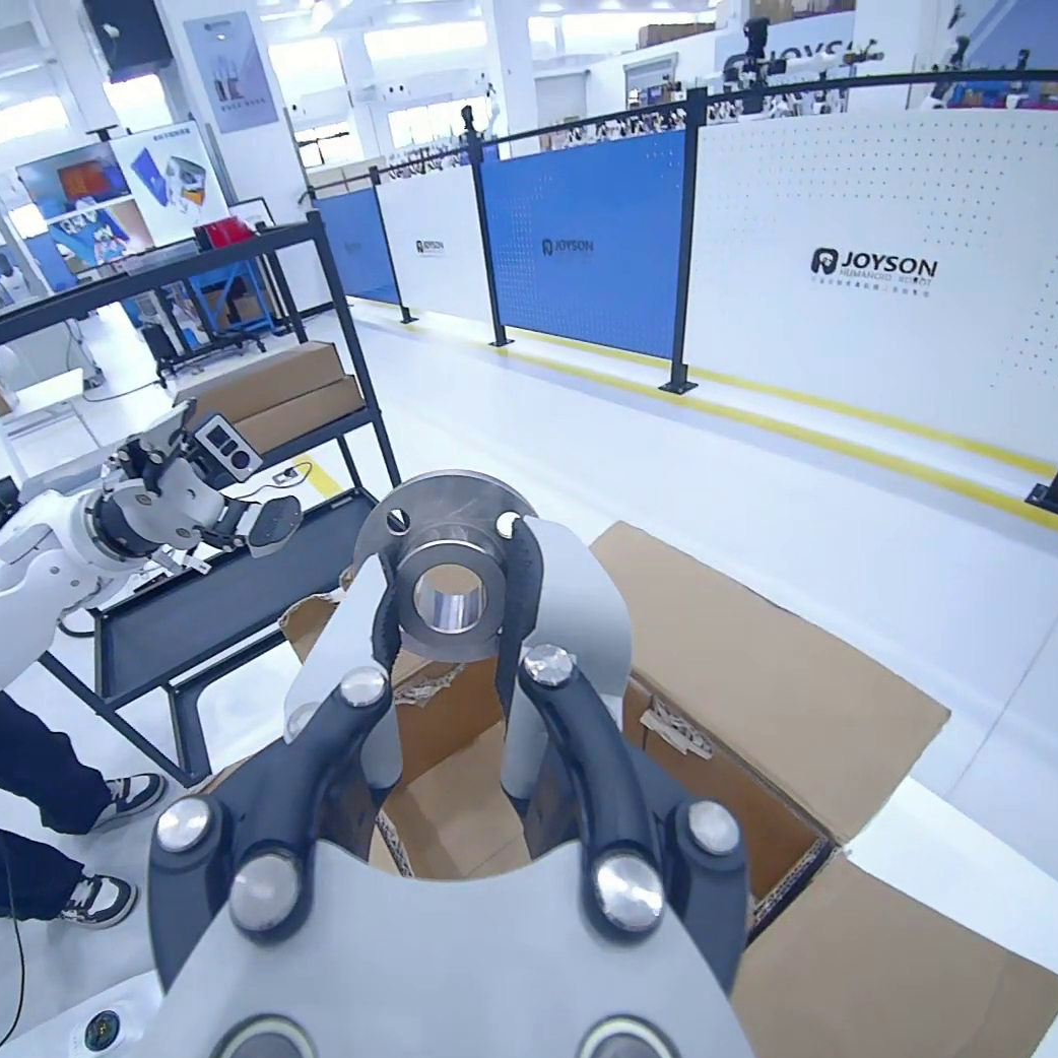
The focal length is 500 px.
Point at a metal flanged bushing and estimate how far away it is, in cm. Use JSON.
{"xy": [441, 526], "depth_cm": 13.1}
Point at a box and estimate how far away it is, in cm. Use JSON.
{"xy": [752, 705], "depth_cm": 36.0}
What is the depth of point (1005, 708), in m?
1.029
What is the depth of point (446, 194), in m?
2.967
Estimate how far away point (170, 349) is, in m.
3.599
